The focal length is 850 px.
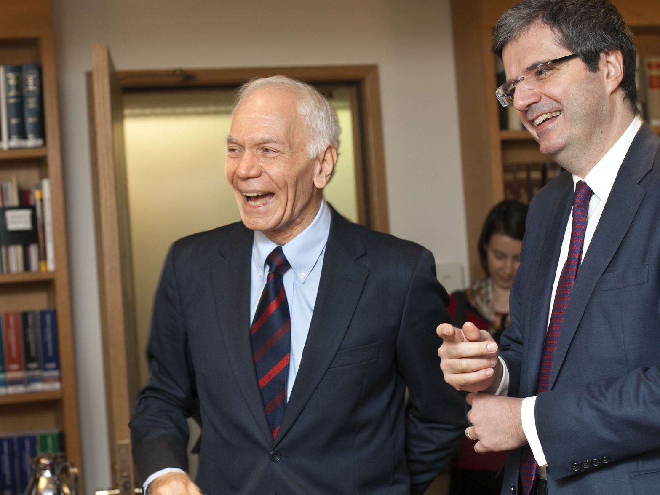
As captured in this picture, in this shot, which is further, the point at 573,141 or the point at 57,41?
the point at 57,41

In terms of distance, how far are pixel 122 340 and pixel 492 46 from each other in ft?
4.72

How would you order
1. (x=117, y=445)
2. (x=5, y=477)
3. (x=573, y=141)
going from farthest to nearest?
(x=5, y=477) → (x=117, y=445) → (x=573, y=141)

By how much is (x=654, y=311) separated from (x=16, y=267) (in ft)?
9.46

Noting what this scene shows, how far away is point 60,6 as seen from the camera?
12.7 ft

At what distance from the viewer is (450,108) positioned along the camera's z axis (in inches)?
168

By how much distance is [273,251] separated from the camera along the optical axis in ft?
6.30

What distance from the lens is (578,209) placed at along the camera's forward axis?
1639 mm

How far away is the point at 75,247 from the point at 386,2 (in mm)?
1897

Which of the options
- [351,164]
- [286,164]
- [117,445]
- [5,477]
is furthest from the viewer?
[351,164]

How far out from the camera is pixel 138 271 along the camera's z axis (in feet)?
15.8

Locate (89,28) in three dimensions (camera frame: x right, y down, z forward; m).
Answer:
(-1.10, -1.00, 3.89)

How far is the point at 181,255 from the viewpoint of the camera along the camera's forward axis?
1.99m

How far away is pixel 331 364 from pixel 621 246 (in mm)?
625

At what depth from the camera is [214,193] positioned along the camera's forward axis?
16.2 feet

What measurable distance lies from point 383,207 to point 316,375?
2431 millimetres

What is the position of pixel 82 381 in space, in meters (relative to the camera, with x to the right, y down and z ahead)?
(-1.12, 0.60, 3.79)

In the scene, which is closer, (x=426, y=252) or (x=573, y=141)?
(x=573, y=141)

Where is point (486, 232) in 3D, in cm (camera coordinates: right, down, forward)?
(62, -6, 341)

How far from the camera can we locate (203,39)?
401 centimetres

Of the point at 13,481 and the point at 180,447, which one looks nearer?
the point at 180,447

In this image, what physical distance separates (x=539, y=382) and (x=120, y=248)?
1.61m

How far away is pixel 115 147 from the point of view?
10.3ft
